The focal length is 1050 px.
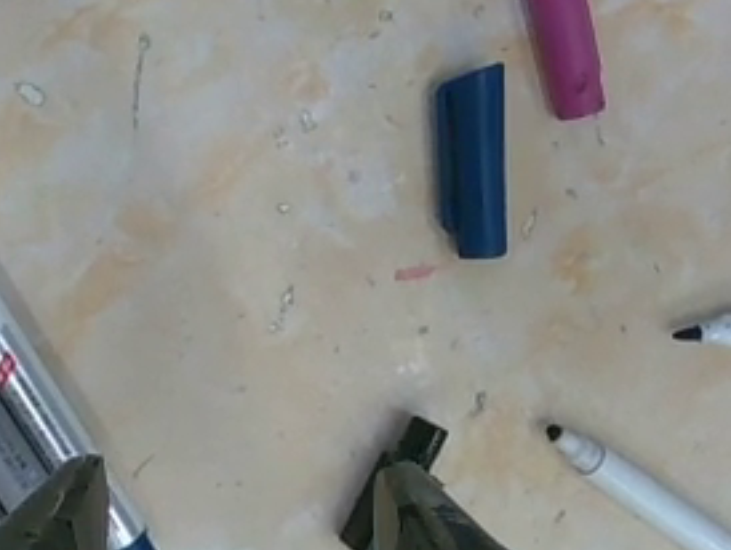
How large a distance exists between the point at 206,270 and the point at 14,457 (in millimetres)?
56

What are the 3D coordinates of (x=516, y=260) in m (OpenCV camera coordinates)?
(0.034, -0.003, 0.248)

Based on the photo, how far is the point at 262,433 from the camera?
228 mm

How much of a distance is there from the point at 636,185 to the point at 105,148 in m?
0.126

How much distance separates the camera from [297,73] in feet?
0.736

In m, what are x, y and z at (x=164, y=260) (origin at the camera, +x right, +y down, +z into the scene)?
(-0.042, -0.003, 0.216)

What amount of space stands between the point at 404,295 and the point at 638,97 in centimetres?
7.4

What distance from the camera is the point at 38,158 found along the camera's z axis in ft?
0.672

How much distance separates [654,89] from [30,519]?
0.192 meters

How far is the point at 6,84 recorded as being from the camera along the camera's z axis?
0.661ft

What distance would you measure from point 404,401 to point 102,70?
0.098 m

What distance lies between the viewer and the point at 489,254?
0.769 feet

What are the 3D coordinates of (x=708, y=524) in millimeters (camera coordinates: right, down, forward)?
(85, 63, 268)

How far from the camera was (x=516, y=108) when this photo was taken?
24.5 centimetres

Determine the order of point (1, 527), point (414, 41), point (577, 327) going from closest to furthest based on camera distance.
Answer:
point (1, 527) < point (414, 41) < point (577, 327)

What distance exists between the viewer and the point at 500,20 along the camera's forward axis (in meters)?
0.242

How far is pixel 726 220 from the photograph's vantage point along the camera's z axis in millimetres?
270

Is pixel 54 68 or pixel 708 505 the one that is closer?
pixel 54 68

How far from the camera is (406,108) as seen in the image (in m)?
0.235

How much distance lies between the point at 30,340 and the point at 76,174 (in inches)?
1.38

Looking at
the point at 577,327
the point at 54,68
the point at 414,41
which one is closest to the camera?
the point at 54,68

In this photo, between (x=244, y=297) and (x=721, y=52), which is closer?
(x=244, y=297)

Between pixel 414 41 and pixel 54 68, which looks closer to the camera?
pixel 54 68
